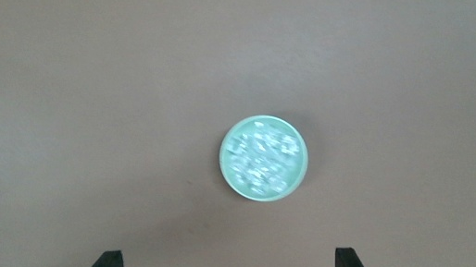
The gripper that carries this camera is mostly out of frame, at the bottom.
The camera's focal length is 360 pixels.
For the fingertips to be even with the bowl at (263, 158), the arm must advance 41.2 cm.
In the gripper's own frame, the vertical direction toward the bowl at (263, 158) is down.
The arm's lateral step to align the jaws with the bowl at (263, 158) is 3.0 cm right.
